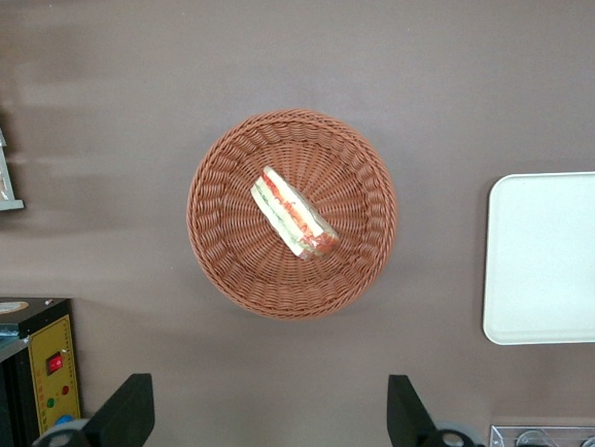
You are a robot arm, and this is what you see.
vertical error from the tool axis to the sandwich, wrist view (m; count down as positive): -0.04
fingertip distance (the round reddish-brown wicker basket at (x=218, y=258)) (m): 0.45
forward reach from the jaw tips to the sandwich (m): 0.36
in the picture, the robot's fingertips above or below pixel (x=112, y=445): above
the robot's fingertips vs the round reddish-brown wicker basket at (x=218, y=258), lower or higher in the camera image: lower
